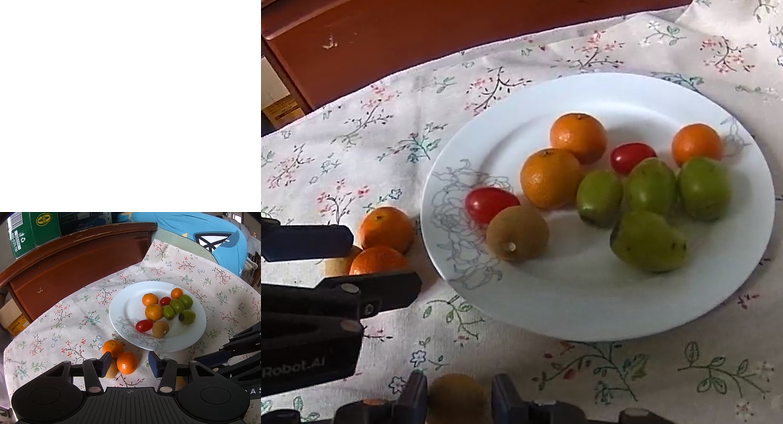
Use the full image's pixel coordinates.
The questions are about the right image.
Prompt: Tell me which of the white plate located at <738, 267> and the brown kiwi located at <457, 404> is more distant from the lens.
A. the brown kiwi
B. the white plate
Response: B

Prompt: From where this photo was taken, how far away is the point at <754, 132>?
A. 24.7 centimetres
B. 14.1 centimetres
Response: A

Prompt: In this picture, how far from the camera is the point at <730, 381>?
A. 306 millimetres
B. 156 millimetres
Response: B

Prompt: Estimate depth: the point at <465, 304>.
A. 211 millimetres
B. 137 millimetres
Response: A

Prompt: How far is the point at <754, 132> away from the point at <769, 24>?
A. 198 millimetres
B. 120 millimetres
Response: B

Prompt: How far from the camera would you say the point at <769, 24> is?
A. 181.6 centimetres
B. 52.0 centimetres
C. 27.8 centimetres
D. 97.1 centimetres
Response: C

